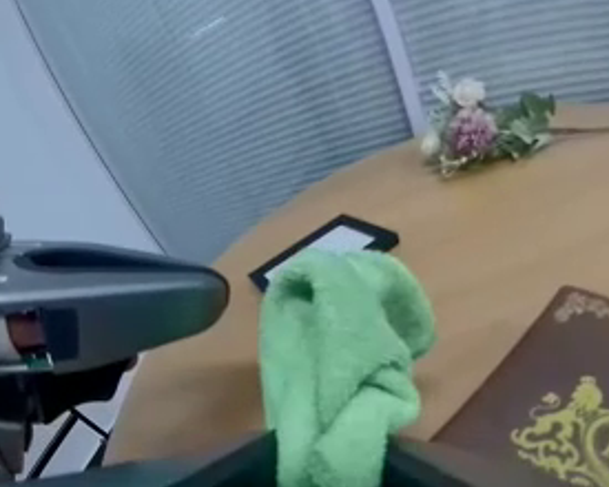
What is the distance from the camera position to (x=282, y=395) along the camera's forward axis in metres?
0.095

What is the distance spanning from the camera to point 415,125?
0.711 m

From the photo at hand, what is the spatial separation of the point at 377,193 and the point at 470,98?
19.1 centimetres

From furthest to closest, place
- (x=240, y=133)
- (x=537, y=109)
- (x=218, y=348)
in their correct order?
(x=240, y=133), (x=537, y=109), (x=218, y=348)

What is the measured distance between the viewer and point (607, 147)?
0.354m

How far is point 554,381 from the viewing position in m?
0.125

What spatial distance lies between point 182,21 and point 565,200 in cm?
91.9

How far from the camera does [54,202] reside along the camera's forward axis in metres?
1.073

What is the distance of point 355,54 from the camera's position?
679 millimetres

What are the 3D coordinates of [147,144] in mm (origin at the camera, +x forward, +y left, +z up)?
(1050, 520, 329)

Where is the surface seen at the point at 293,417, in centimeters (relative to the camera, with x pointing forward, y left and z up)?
(8.9, 0.4, -5.0)

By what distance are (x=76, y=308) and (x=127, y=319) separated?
19mm

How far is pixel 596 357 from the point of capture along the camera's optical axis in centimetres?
12.3

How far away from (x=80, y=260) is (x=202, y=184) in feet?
3.126

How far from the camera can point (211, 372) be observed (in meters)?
0.304

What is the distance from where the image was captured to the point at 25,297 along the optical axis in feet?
0.312

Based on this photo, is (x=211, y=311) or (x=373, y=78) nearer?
(x=211, y=311)

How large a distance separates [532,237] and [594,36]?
566 mm

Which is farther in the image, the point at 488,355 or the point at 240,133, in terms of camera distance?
the point at 240,133

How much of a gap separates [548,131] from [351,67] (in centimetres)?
44.5

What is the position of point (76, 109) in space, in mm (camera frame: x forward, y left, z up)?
(1076, 835, 497)

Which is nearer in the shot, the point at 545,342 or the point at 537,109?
the point at 545,342

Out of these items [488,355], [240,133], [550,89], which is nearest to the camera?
[488,355]
